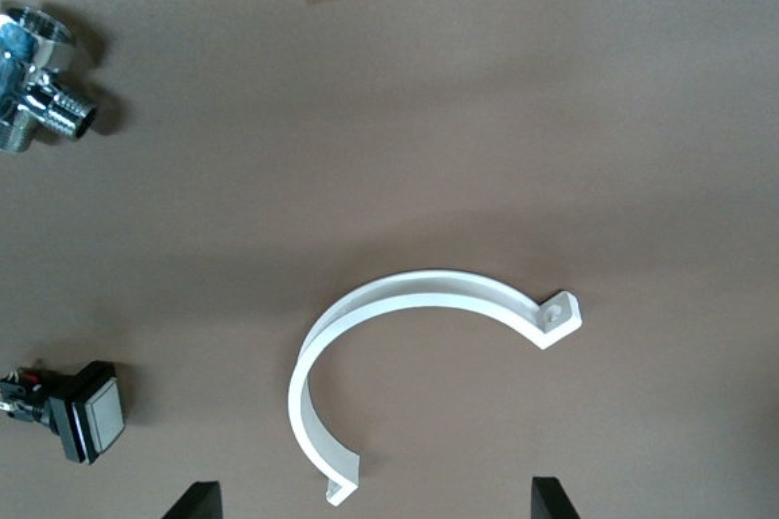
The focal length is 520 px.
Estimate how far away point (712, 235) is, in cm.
26.0
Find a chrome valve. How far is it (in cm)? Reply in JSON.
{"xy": [28, 76], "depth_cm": 20.4}
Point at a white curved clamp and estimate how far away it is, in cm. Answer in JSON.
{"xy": [410, 293], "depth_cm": 25.6}
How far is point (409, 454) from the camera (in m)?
0.34
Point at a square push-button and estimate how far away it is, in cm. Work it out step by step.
Pixel: (77, 411)
Edge pixels: (18, 420), (121, 410)
Span in pixels = sqrt((121 - 18)**2 + (420 - 410)**2) = 103 px
Real span ~ 5.7 cm
Depth = focal length * real span / span in pixels = 520 * 5.7 / 103 = 28.8 cm
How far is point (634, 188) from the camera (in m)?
0.25
